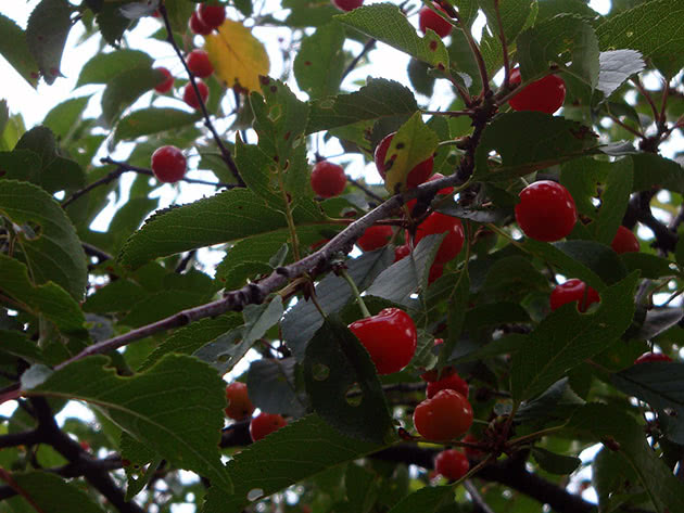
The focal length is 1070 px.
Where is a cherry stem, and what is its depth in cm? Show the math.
Position in the image: (355, 293)
Endpoints: (342, 269), (368, 317)
Span in pixels = sqrt((368 - 342)^2 + (317 - 269)^2) = 55 px
Actual span ≈ 1.7 cm
Distance from the camera = focal length * actual span / span in pixels = 1070 * 1.7 / 55 = 33.1 cm
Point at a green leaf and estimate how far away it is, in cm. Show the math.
Position in the image: (206, 226)
Endpoints: (124, 245), (317, 213)
Span in pixels = sqrt((317 - 124)^2 + (245 - 213)^2) = 196 px
Actual span ≈ 6.2 cm
Distance from the camera = focal length * actual span / span in pixels = 1070 * 6.2 / 196 = 33.8 cm
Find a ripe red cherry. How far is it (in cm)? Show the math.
Position in the image: (388, 338)
Endpoints: (371, 317), (406, 364)
Span in pixels = sqrt((406 - 371)^2 + (364 - 317)^2) = 59 px
Actual span ≈ 1.7 cm
Distance from the camera = focal length * actual span / span in pixels = 1070 * 1.7 / 59 = 30.8 cm
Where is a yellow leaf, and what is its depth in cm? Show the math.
Position in the image: (237, 55)
Endpoints: (218, 29), (260, 89)
Span in pixels = sqrt((260 - 218)^2 + (89 - 29)^2) = 73 px
Actual span ≈ 4.0 cm
Distance from the camera = focal length * actual span / span in pixels = 1070 * 4.0 / 73 = 58.6 cm
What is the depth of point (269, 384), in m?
0.452
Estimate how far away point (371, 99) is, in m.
0.354
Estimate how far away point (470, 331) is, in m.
0.417
